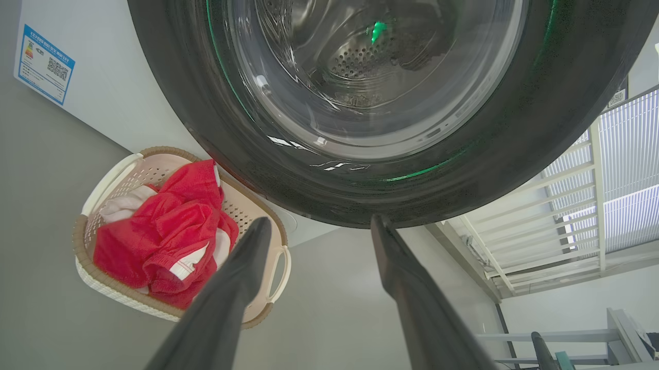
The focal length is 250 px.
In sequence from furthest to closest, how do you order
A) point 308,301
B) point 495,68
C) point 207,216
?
point 308,301 > point 207,216 > point 495,68

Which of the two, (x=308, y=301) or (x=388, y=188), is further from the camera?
(x=308, y=301)

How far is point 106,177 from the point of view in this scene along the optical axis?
30.3 centimetres

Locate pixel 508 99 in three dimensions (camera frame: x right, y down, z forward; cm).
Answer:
(20.8, -11.5, 28.8)

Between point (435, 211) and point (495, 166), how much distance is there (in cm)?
9.3

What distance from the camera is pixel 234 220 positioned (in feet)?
1.740

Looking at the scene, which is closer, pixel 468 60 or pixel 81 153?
pixel 468 60

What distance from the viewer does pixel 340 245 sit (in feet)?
3.121

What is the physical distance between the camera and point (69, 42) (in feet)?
1.070

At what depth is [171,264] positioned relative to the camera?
0.339m

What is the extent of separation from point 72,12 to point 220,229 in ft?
1.208

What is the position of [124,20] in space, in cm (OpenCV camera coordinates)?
(-26.7, -22.9, 30.3)

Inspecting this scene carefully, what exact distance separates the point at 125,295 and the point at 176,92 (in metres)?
0.264

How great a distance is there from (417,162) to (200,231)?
1.106ft

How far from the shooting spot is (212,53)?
300 millimetres

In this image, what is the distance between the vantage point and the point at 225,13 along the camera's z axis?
28.4cm

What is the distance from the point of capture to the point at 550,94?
26.0 centimetres

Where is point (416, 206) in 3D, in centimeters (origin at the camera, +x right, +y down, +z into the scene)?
(12.0, 1.3, 35.7)

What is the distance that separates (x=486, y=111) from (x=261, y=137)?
0.997 feet

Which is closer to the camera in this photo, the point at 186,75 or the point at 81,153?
the point at 186,75

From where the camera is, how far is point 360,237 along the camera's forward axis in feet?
3.608

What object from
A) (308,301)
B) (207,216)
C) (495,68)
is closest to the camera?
(495,68)
